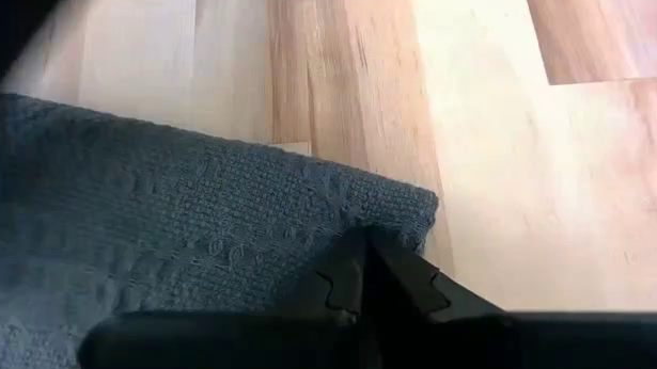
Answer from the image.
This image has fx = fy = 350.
| the surface at (115, 299) z-depth (centimetres) | 10.7 |
| range to the surface at (511, 154) (centimetres) | 11.0 |
| the surface at (257, 155) distance from lens (centimetres) | 11.5 |
| the surface at (215, 271) depth (centimetres) | 10.7 |
